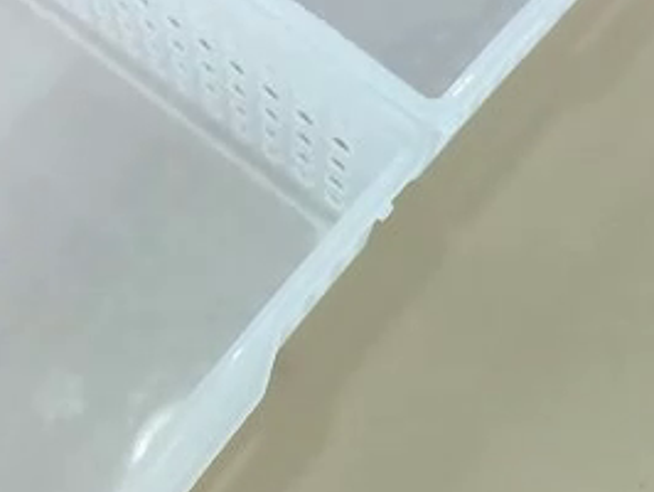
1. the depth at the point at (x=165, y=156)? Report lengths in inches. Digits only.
11.1
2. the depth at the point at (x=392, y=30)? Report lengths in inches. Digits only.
11.6
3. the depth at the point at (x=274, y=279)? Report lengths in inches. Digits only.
10.6
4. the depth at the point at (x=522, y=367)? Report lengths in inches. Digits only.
10.4
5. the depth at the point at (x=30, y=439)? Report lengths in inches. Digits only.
10.1
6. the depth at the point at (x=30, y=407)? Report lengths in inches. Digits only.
10.3
